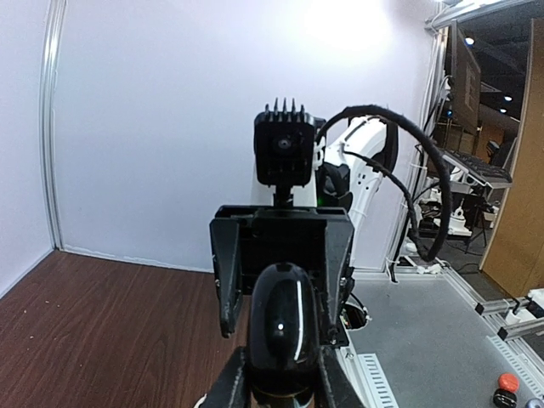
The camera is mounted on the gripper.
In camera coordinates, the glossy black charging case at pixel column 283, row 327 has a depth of eight centimetres.
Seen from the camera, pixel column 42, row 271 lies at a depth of fifty-five centimetres.
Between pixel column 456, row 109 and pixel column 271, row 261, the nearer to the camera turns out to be pixel column 271, row 261.
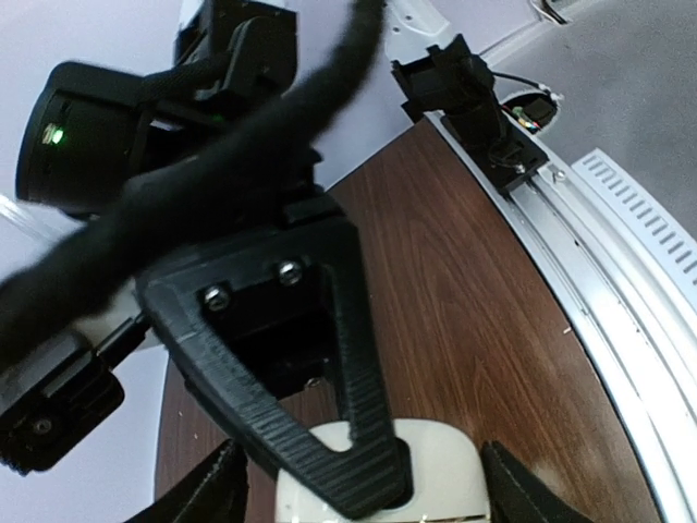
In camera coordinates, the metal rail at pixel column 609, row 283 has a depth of twenty-five centimetres.
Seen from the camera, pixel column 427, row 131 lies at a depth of fifty-two centimetres.
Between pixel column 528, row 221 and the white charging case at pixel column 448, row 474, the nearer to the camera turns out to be the white charging case at pixel column 448, row 474.
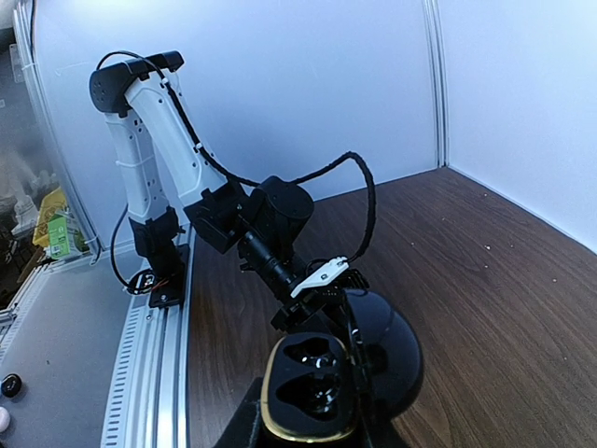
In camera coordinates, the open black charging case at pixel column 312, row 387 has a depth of seven centimetres.
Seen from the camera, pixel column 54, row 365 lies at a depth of forty centimetres.
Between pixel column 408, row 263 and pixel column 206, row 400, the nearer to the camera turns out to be pixel column 206, row 400.
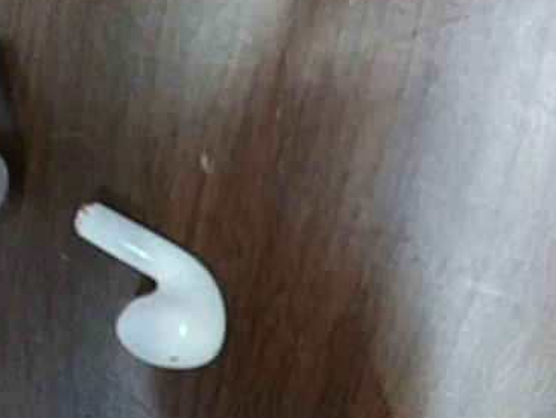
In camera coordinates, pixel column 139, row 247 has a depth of eight centimetres.
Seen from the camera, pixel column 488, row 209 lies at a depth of eight centimetres.
